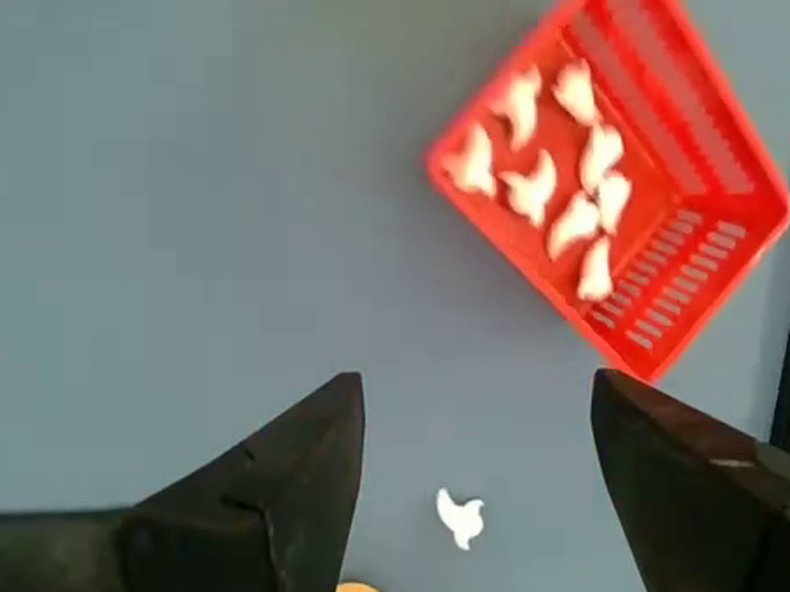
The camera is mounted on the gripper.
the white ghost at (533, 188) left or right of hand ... right
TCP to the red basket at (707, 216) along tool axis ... 188 mm
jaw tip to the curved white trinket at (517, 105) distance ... 175 mm
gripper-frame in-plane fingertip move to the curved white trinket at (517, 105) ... right 29 mm / up 53 mm
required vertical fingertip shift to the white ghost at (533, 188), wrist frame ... up 17 mm
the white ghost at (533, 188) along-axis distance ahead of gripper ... 168 mm
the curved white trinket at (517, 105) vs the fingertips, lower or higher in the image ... higher
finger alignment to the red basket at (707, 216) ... right 130 mm / up 1 mm
